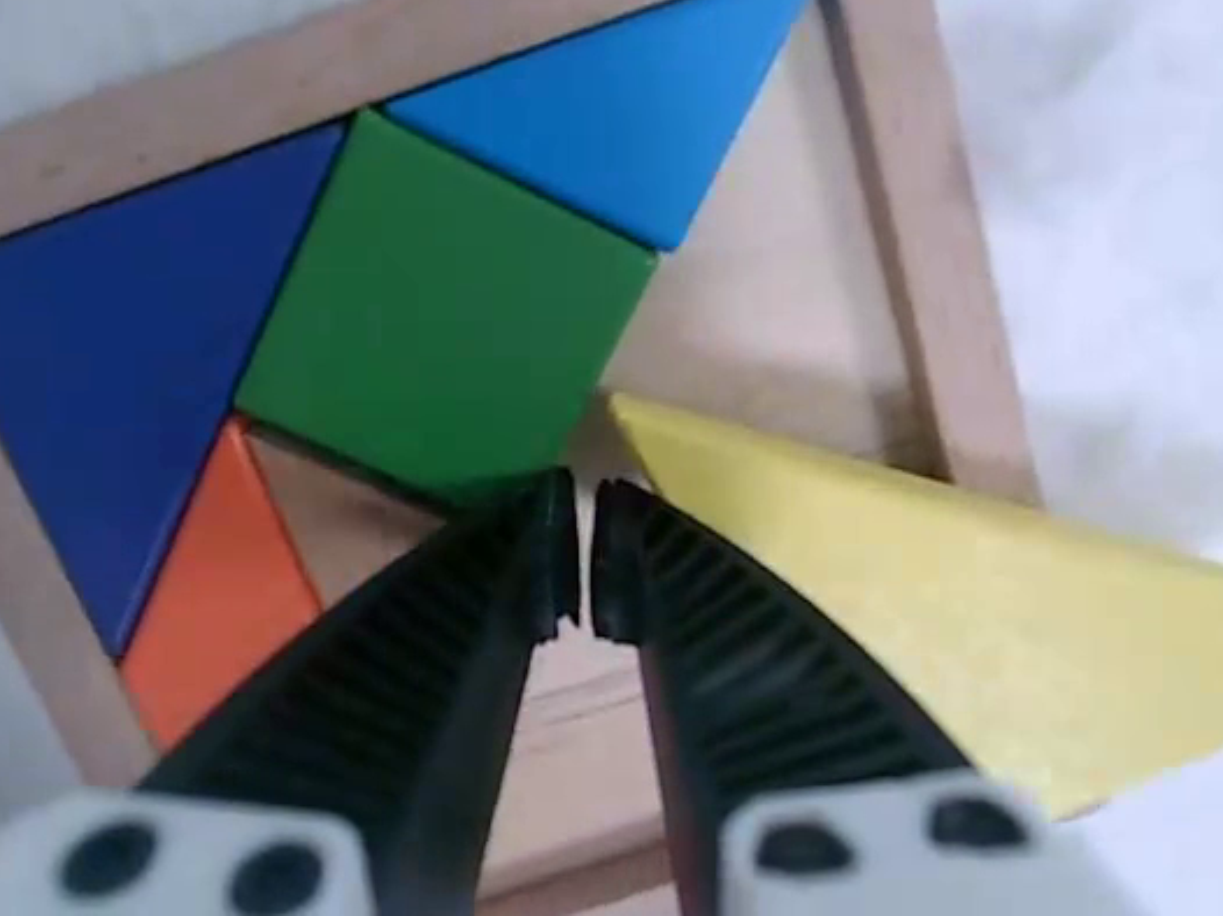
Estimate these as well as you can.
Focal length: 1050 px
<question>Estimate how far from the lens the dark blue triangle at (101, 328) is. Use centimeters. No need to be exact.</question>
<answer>11 cm.</answer>
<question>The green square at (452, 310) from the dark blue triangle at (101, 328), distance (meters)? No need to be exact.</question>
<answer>0.04 m.</answer>
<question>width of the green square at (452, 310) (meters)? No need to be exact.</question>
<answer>0.04 m.</answer>
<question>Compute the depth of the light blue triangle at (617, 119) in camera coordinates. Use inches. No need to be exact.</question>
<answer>4 in.</answer>
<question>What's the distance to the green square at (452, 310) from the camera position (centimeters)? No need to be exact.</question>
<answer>11 cm.</answer>
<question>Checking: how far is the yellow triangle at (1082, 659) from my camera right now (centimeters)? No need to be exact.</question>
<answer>12 cm.</answer>
